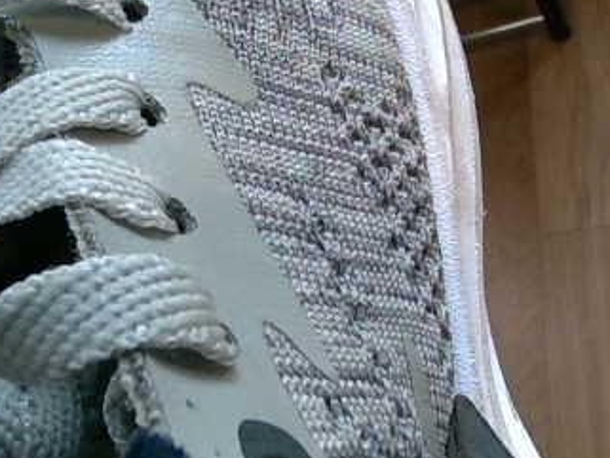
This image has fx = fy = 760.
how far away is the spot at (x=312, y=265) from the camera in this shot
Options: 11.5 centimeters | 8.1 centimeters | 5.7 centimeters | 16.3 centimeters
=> 8.1 centimeters
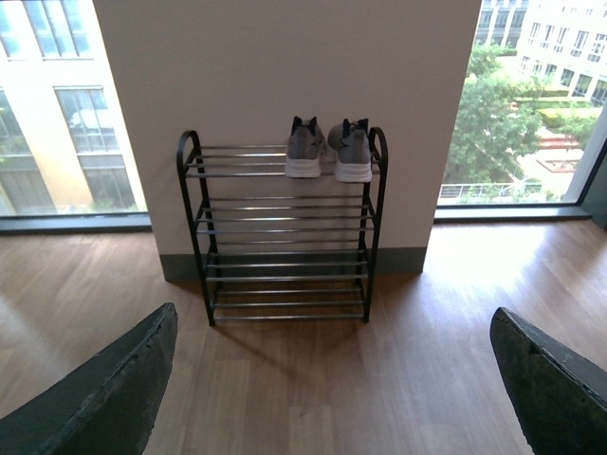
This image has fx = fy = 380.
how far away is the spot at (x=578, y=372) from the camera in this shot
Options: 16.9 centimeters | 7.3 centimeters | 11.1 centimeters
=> 7.3 centimeters
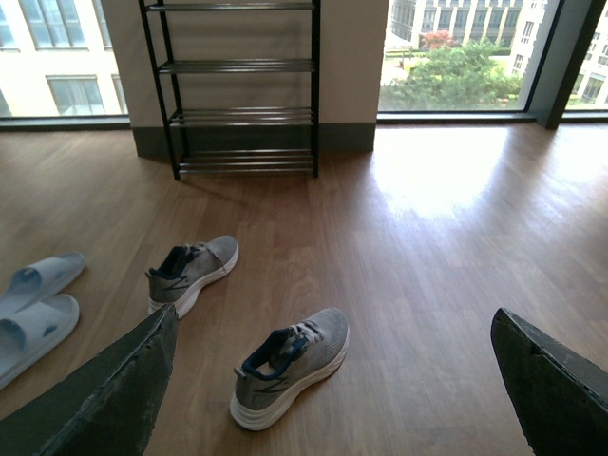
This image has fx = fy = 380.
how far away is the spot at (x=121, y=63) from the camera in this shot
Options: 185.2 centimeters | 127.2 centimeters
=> 127.2 centimeters
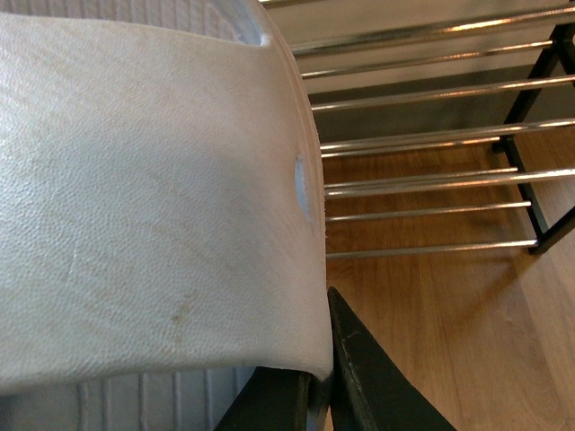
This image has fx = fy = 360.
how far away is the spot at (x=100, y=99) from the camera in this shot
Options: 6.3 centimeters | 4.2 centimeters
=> 6.3 centimeters
